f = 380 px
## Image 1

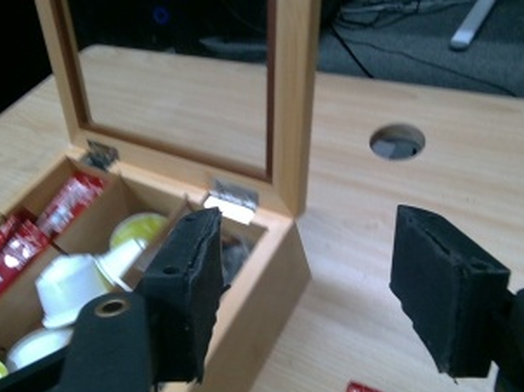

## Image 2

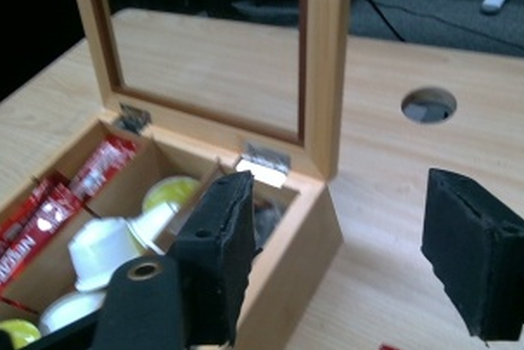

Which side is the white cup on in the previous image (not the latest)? left
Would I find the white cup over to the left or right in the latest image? left
